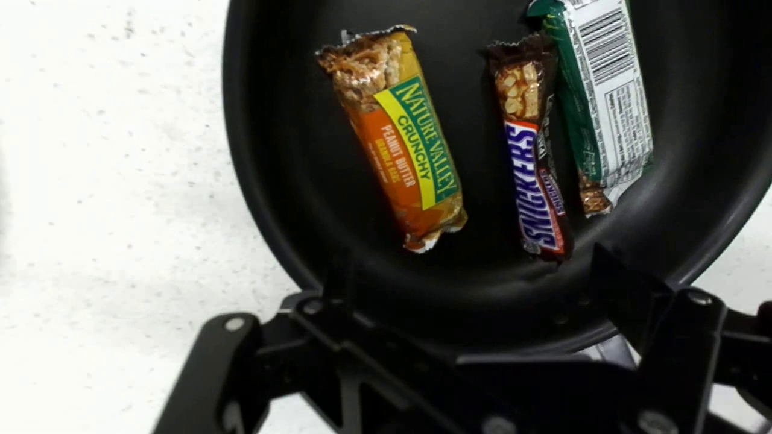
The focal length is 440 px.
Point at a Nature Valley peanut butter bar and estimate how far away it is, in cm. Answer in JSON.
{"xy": [371, 67], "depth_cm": 21.2}
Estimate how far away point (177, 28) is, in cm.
21.5
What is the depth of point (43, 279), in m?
0.25
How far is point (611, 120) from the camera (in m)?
0.24
